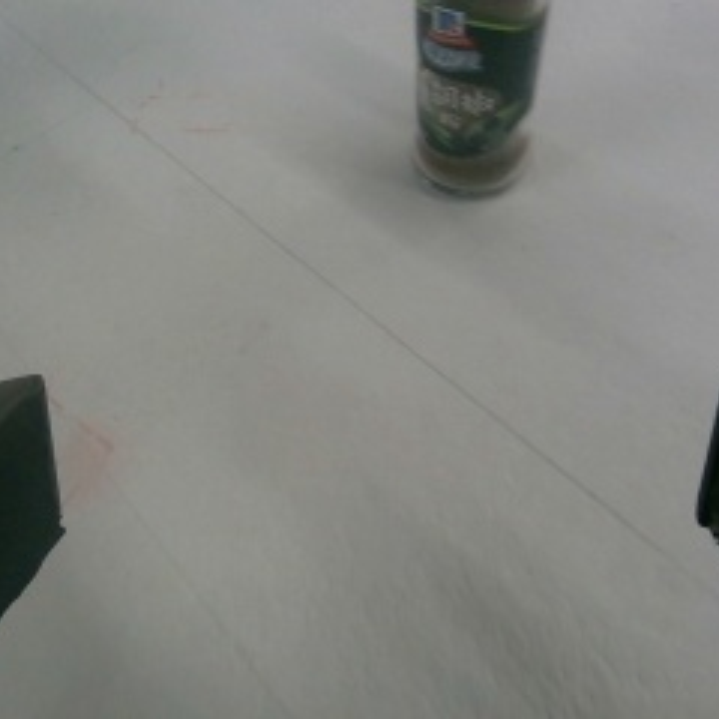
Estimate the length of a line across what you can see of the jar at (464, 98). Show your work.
True size: about 3.6 cm
Edge pixels: (414, 98), (534, 98)
Size in the image = 534 - 414 = 120 px
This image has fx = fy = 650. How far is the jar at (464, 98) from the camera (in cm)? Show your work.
Distance from the camera = focal length * true size / size in the image = 650 * 3.6 / 120 = 19.5 cm
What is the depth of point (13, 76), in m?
0.306
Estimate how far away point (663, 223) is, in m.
0.211
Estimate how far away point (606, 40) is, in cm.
26.2
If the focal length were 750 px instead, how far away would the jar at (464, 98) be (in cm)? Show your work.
Distance from the camera = focal length * true size / size in the image = 750 * 3.6 / 120 = 22.5 cm
